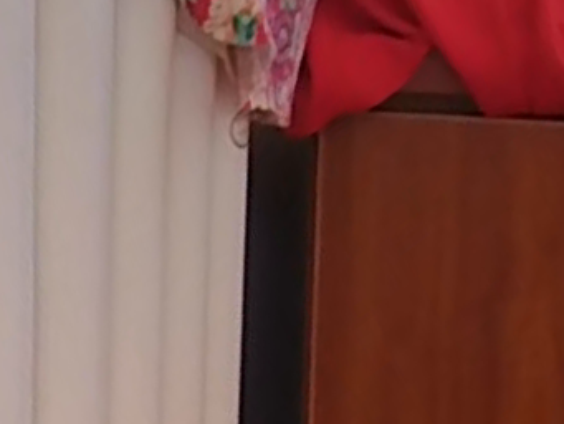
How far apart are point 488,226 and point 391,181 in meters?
0.082

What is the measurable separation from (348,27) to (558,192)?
0.199m

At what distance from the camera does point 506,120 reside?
2.584ft

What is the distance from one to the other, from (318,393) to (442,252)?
0.495 ft

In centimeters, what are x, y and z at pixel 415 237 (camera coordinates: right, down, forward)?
(10.2, 2.0, 82.5)

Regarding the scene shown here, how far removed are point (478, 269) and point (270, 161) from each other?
0.222 metres

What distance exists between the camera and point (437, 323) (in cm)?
83.5

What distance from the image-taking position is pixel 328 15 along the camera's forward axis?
2.573 ft

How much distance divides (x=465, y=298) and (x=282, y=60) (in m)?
0.263

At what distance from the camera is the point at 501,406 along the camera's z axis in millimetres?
838

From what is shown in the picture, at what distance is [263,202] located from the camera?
3.184 ft

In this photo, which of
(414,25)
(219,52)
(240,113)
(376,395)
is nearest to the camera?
(219,52)

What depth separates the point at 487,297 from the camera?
32.52 inches

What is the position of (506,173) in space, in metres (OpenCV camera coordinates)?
(0.168, -0.029, 0.802)

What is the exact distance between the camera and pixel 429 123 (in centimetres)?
80.7

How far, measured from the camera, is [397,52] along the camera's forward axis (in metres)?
0.776

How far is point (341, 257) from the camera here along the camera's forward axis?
32.98 inches

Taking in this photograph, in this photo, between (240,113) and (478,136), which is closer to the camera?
(240,113)

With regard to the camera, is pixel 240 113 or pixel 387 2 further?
pixel 387 2

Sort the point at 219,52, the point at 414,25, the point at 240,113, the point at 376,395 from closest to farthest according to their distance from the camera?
1. the point at 219,52
2. the point at 240,113
3. the point at 414,25
4. the point at 376,395

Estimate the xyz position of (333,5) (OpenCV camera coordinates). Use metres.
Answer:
(0.037, -0.150, 0.785)

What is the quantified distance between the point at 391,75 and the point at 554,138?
0.423ft
